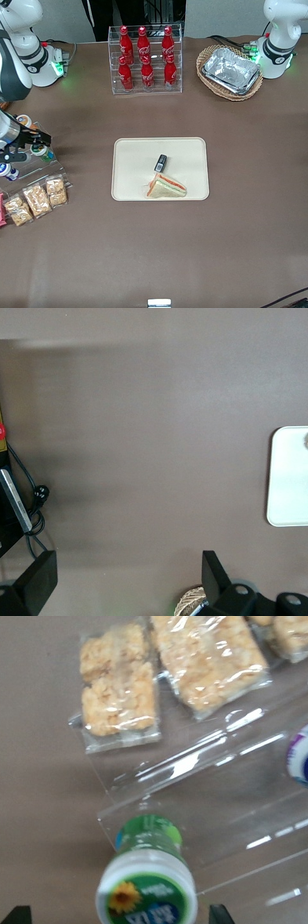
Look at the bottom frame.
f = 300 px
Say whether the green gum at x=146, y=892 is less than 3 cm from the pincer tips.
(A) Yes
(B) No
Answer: A
